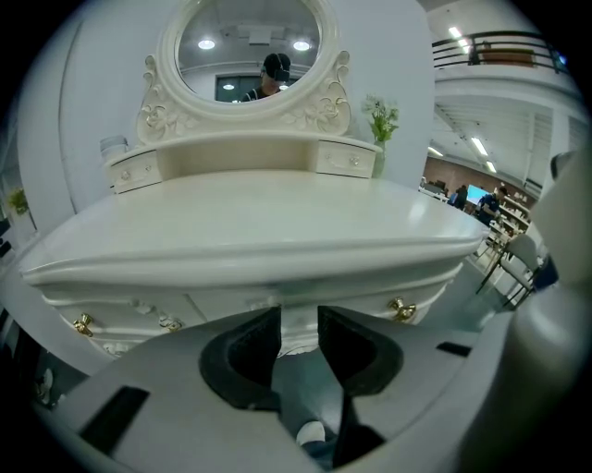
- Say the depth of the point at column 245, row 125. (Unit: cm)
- 29.9 cm, roughly.
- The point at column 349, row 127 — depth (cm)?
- Close to 36.3 cm.
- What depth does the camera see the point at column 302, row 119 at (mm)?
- Close to 325 mm.
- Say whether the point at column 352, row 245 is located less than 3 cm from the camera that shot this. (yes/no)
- No
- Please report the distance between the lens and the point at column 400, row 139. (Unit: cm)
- It's 43.6 cm away.
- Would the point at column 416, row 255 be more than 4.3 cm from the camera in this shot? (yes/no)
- Yes
